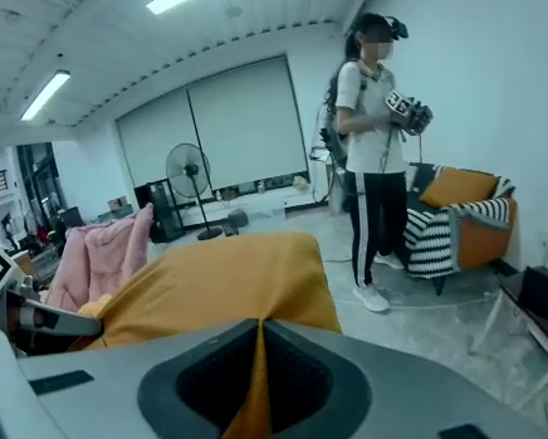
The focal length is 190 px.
So how far away from us is the spot at [121, 120] in this picture? Answer in a sentence.

From where the picture was taken, the spot at [121, 120] is about 9.8 ft away.

Distance of the spot at [312, 211] from camera < 20 ft? (yes/no)

yes

Estimate the real-world distance between the spot at [121, 120] and the spot at [253, 106]. Answer in a sentence.

The segment joining the spot at [121, 120] and the spot at [253, 106] has a length of 9.1 ft.

